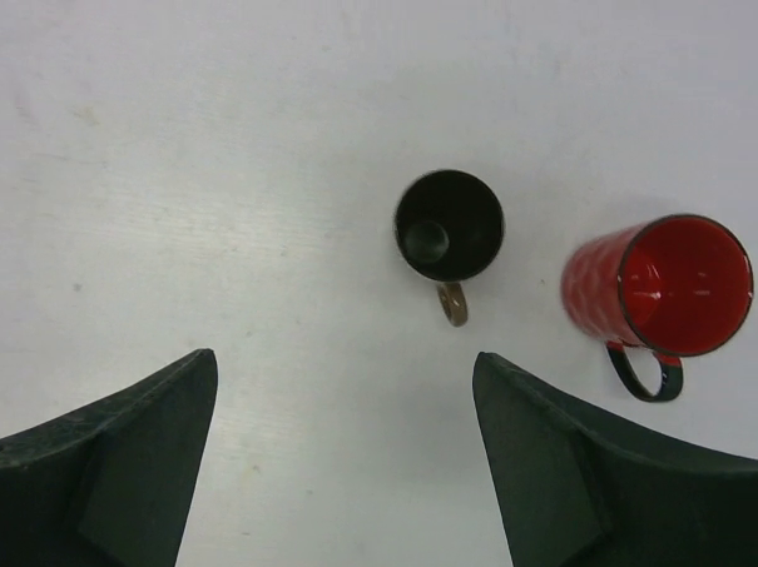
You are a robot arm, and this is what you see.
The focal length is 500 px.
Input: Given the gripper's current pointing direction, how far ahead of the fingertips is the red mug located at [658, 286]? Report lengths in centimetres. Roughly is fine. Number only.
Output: 17
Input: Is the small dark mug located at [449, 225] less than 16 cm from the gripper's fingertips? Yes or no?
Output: No
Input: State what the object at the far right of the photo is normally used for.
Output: It is normally used for drinking beverages such as coffee or tea.
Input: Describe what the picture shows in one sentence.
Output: Two mugs, a small dark one and a larger red one, sit on a pale surface, with two dark gripper fingers at the bottom of the view.
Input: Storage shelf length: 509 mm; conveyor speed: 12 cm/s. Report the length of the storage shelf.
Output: 509 mm
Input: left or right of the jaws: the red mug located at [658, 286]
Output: right
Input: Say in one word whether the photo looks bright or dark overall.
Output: Bright
